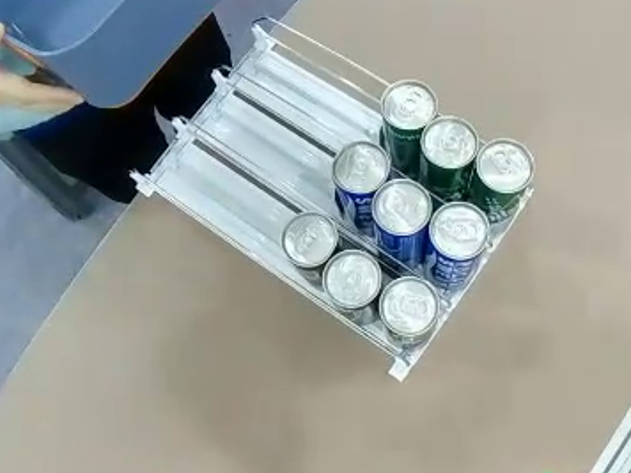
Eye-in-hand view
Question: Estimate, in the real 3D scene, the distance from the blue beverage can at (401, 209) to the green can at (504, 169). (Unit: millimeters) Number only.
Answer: 99

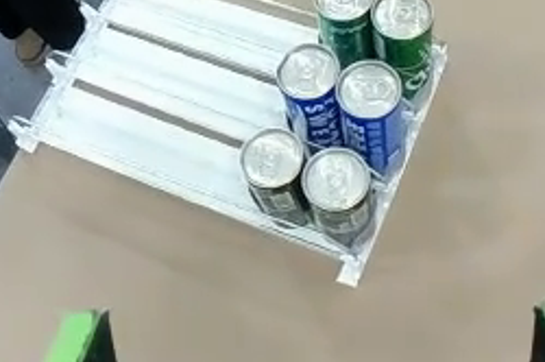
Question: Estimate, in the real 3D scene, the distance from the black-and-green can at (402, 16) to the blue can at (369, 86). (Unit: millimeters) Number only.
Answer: 70

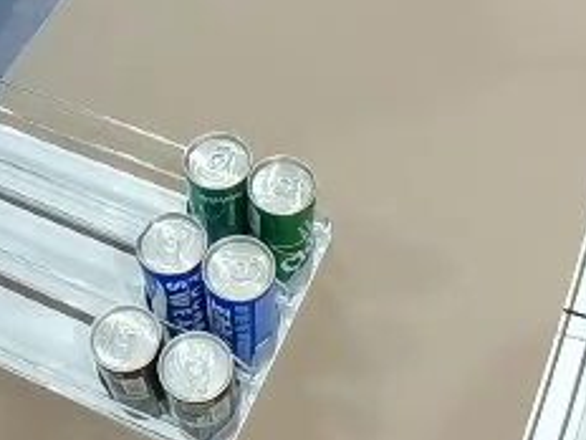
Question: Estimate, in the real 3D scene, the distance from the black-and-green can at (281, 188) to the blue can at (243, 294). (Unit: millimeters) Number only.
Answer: 90

